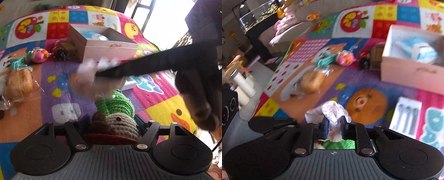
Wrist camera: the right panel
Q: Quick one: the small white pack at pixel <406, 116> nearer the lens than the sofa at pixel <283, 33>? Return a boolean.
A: true
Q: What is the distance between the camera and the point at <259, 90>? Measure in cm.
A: around 66.7 cm
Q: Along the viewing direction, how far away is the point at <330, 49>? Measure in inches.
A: around 16.7 in
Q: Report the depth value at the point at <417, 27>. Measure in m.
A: around 0.275 m
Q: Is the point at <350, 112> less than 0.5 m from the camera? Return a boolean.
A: true
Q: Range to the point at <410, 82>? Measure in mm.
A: around 194 mm
